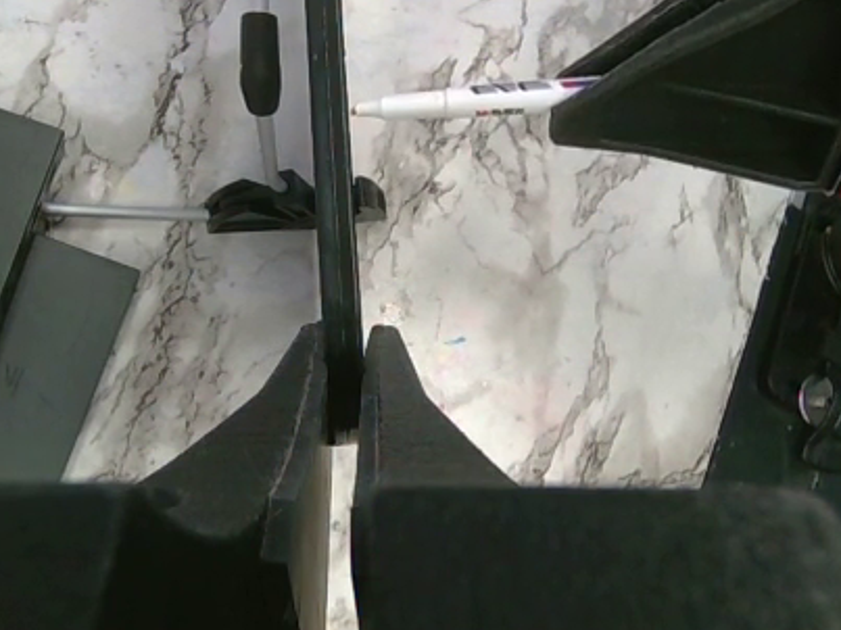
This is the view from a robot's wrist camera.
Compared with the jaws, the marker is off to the right.
